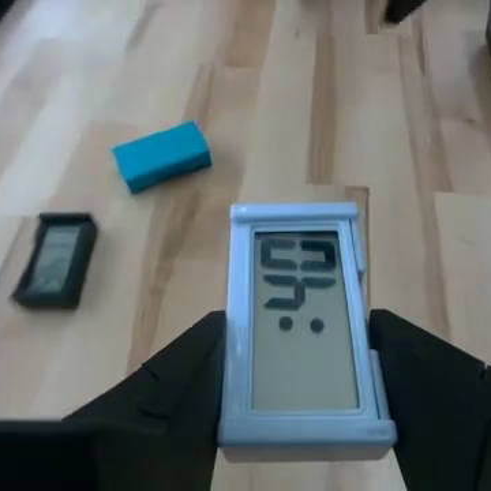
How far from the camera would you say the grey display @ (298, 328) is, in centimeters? approximately 10.2 centimeters
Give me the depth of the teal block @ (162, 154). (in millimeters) approximately 306 millimeters
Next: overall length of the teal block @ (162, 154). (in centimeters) approximately 6.3 centimeters
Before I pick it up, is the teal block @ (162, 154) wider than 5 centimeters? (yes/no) no
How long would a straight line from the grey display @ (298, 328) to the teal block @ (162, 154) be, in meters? approximately 0.233 meters
